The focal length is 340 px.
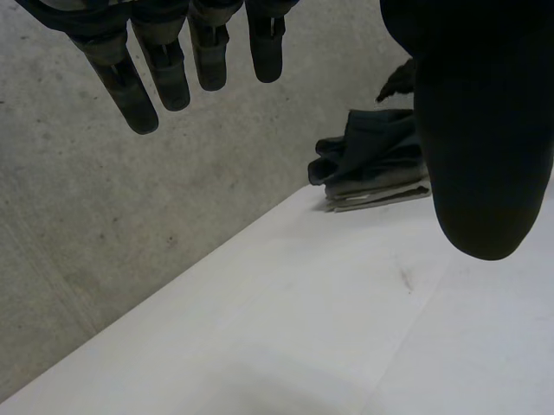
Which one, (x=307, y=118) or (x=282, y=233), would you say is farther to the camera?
(x=307, y=118)

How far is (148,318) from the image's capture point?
0.58 m

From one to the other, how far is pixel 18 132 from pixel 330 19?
965 mm

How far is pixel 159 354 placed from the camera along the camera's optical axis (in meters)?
0.45

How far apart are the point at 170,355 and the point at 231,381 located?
0.13 meters

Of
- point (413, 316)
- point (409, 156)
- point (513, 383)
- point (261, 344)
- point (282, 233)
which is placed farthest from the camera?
point (282, 233)

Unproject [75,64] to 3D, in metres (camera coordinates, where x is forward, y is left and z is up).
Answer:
(0.630, 0.378, 0.274)

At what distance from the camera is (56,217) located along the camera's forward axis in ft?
1.96

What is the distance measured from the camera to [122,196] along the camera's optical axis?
67.0cm

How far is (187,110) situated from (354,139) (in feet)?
1.31

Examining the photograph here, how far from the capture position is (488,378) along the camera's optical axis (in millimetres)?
225

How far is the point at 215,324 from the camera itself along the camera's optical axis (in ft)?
1.49

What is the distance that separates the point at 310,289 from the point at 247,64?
67.6 centimetres

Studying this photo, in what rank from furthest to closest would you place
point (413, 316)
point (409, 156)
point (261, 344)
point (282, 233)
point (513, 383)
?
point (282, 233), point (409, 156), point (261, 344), point (413, 316), point (513, 383)

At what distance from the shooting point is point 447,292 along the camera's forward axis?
1.053ft

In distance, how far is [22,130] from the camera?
1.879 ft

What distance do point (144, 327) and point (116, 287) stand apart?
142mm

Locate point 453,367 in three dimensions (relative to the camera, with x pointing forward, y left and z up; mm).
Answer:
(244, -127, -114)

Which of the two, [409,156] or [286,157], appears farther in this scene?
[286,157]

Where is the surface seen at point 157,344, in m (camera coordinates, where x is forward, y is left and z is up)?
(0.473, 0.168, -0.188)

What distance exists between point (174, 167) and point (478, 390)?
66.8 centimetres

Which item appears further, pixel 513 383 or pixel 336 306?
pixel 336 306

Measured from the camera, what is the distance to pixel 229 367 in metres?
0.36
